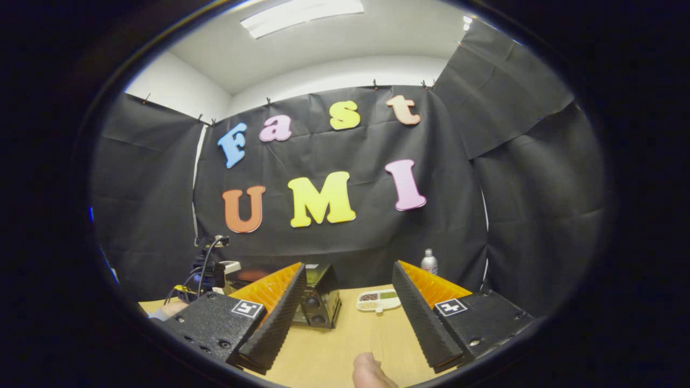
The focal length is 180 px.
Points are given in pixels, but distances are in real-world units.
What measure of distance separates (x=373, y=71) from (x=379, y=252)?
1805mm

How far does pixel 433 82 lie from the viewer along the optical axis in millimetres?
892

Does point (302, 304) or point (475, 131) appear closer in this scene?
point (302, 304)

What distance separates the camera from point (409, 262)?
0.77 metres

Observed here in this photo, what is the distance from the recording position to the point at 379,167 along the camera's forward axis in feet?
2.94

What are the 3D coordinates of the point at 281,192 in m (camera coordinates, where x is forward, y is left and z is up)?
(0.927, 0.368, 0.035)

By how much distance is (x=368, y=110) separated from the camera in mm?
982

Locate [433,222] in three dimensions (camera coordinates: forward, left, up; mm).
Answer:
(790, -445, -142)

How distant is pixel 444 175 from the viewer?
81.3 cm

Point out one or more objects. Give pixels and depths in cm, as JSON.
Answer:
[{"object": "oven", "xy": [319, 296], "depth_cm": 35.7}]

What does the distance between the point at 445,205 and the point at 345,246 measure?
1.876 feet

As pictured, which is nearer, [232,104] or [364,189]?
[364,189]

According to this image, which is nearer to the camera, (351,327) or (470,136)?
(351,327)

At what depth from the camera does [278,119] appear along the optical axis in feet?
3.34

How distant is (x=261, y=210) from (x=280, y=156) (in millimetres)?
390

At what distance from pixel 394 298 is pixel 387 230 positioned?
0.38m

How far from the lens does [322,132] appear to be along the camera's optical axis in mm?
981

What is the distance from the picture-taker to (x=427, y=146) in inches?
33.30
